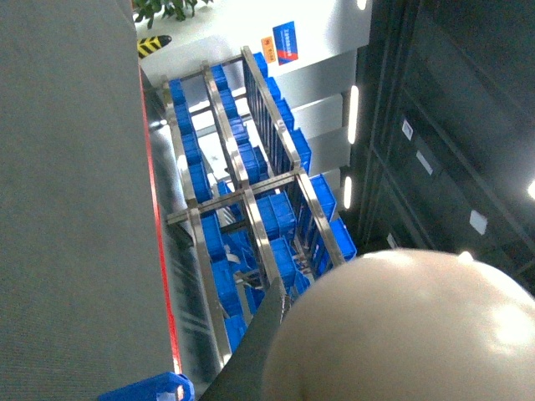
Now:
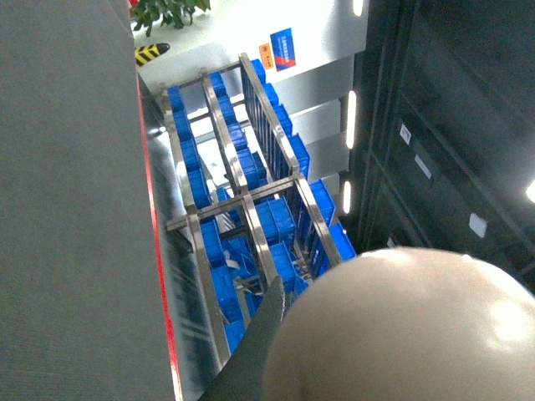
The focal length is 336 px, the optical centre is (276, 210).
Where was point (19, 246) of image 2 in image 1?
[24, 242]
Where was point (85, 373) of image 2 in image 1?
[89, 368]
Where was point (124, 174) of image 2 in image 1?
[127, 169]
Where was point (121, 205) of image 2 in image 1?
[124, 200]
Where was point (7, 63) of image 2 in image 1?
[11, 58]
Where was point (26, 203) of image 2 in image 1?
[30, 199]
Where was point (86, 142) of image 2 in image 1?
[89, 137]
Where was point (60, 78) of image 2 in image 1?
[63, 72]
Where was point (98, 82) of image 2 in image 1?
[101, 76]
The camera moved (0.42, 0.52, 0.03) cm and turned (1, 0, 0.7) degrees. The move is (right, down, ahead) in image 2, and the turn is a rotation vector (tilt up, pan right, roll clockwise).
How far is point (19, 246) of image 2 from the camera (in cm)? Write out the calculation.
In image 1: (24, 242)
Lens distortion: small
With the camera's turn undone = (24, 242) rotated by (-1, 0, -0.7) degrees = (24, 251)
Disparity in x = 24 - 19 = 5 px, too small to triangulate
Depth by eye: about 33.0 cm
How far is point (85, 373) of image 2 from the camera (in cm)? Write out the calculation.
In image 1: (89, 368)
Lens distortion: small
With the camera's turn undone = (89, 368) rotated by (-1, 0, -0.7) degrees = (89, 378)
Disparity in y = 378 - 373 = 5 px, too small to triangulate
Depth by eye: about 36.2 cm
